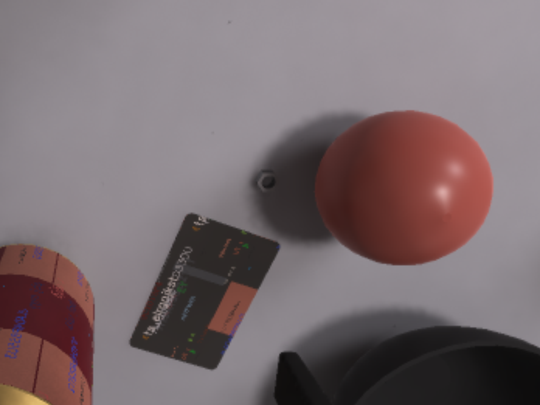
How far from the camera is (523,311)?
1.110 feet

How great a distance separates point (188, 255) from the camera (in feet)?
0.857

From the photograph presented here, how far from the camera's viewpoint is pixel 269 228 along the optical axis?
0.271 meters

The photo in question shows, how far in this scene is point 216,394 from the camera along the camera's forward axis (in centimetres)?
30.0

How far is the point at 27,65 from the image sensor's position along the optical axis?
8.00 inches

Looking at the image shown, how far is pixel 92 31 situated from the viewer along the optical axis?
208mm
